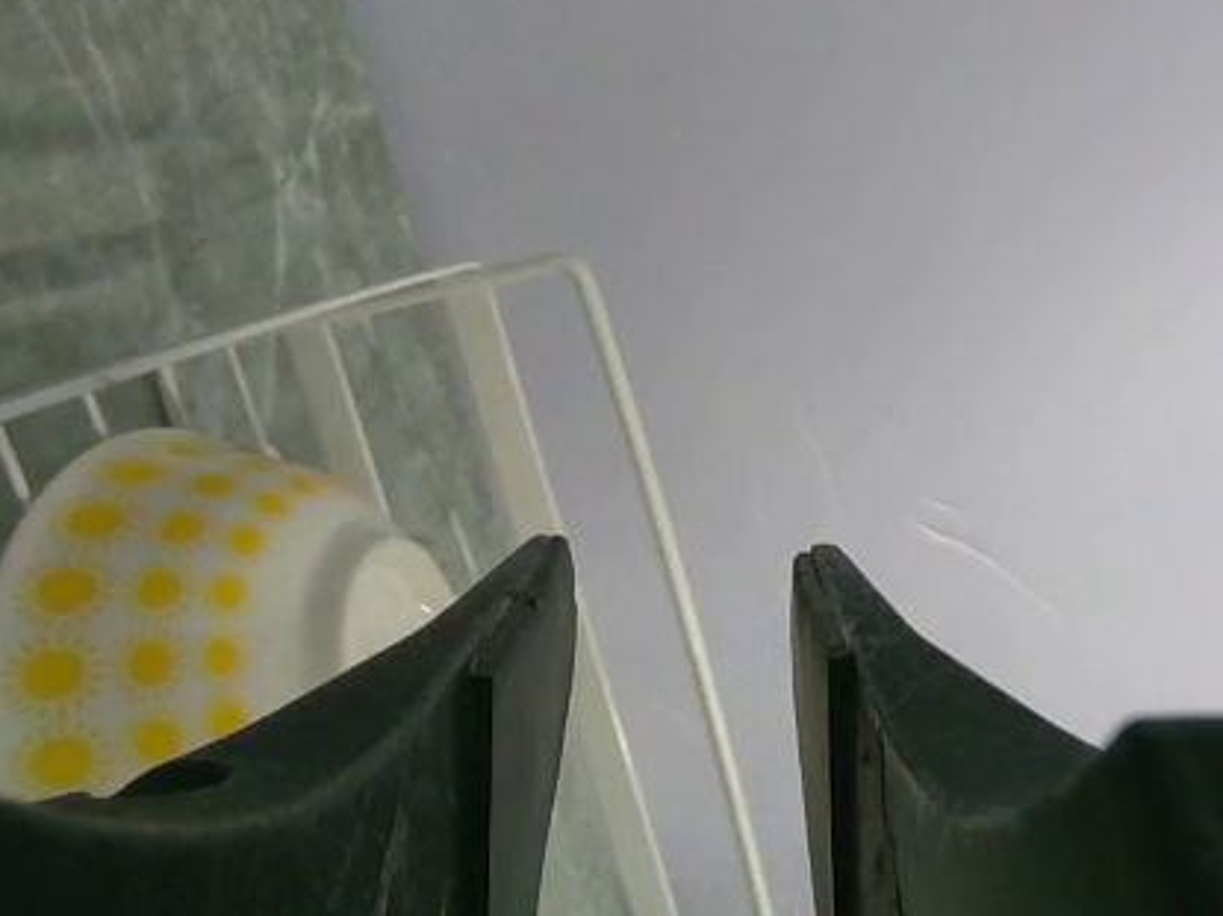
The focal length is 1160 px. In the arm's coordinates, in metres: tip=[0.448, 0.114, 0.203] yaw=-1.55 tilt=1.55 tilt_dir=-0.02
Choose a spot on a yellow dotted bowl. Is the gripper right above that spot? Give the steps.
Yellow dotted bowl: pixel (190, 581)
Going straight down, the gripper lands: left of the picture
Error right in the picture ≈ 0.030 m
Error up in the picture ≈ 0.033 m
Picture right, in the arm's axes = (cos(yaw), sin(yaw)) = (cos(-1.55), sin(-1.55)) = (0.021, -1.000)
Picture up, in the arm's axes = (-sin(yaw), cos(yaw)) = (1.000, 0.021)
Move = error right * picture right + error up * picture up = 0.030 * (0.021, -1.000) + 0.033 * (1.000, 0.021) = (0.034, -0.029) m
Goal = tip + move = (0.448, 0.114) + (0.034, -0.029) = (0.482, 0.085) m
Distance to move = sqrt(0.034^2 + (-0.029)^2) = 0.045 m
Lined up (within 0.02 m)? 0.045 >= 0.02, so no
